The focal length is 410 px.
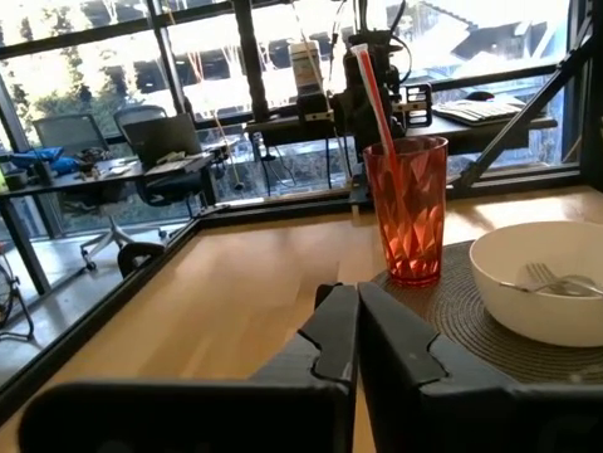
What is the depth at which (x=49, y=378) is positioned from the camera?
0.438 m

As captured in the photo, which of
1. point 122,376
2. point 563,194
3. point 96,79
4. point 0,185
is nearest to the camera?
point 122,376

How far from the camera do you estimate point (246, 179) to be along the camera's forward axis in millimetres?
3235

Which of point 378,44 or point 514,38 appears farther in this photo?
point 514,38

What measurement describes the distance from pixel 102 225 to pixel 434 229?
3738mm

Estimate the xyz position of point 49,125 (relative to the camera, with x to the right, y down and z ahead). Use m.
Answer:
(-2.120, -0.852, 3.501)

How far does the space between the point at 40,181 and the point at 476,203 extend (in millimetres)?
2487

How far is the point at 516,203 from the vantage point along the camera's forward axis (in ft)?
2.202

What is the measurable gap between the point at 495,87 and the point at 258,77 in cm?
266.3

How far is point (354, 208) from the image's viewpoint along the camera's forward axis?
2.588 feet

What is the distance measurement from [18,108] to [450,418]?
437.6cm

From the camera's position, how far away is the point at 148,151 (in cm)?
235.8

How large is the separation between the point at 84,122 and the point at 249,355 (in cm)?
367.4

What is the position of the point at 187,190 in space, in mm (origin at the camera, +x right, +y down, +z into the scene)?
(-755, -238, 2748)

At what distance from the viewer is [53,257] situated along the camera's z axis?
3.562 meters

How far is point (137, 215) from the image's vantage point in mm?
3539

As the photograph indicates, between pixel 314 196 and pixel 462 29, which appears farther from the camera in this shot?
pixel 462 29

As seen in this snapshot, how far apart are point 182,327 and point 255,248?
0.233 meters

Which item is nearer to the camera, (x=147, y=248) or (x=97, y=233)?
(x=147, y=248)

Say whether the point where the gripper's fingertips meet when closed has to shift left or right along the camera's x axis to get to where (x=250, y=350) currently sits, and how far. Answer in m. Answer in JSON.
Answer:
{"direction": "left", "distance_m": 0.067}

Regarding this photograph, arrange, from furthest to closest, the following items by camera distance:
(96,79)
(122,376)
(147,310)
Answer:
(96,79) → (147,310) → (122,376)

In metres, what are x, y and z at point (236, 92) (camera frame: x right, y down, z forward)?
(-0.525, -1.092, 3.351)

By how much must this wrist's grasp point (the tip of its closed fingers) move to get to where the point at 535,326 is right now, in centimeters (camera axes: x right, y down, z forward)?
(18.2, 6.4, 22.1)

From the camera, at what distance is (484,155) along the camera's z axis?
28.12 inches

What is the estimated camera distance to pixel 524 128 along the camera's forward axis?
704 millimetres

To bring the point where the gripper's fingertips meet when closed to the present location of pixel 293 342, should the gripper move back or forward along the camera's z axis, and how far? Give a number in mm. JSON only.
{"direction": "back", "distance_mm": 39}

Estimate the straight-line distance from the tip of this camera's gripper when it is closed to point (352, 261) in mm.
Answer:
479
